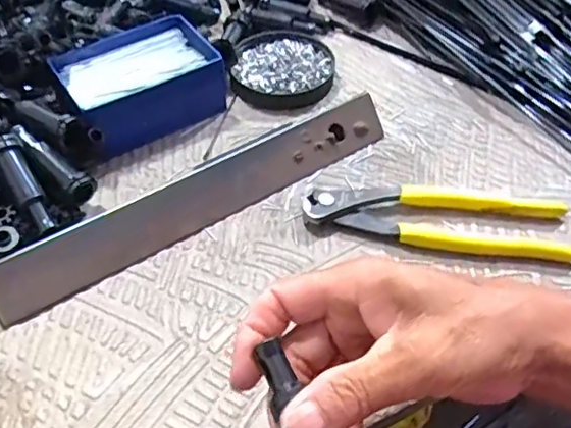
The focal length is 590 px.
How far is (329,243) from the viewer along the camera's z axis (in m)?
0.375

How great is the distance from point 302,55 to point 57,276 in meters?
0.261

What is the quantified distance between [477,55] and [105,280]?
34.0 cm

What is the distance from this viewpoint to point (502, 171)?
0.418m

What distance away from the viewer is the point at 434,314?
22.2cm

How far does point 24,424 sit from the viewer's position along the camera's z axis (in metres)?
0.300

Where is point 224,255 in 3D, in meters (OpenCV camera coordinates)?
(-0.038, 0.026, 0.369)

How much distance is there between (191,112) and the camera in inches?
17.76

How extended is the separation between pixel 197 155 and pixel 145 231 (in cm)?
8.5

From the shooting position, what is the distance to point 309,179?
40.8 cm

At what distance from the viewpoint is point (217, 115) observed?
0.460 meters

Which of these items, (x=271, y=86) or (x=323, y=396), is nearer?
(x=323, y=396)

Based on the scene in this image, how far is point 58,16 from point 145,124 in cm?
11.3

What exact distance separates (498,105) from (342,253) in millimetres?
193

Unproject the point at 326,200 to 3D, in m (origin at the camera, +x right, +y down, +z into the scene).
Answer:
(0.026, -0.009, 0.378)

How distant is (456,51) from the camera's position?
493mm

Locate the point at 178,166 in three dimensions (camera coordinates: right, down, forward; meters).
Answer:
(-0.077, -0.034, 0.421)

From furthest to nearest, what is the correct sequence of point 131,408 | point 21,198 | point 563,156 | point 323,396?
point 563,156
point 21,198
point 131,408
point 323,396

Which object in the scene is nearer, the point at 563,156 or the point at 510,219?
the point at 510,219

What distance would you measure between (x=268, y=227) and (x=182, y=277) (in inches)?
2.58

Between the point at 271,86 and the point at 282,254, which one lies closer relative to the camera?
the point at 282,254

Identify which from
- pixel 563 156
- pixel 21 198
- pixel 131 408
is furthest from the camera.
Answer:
pixel 563 156

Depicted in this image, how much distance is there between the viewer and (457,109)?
0.463 metres
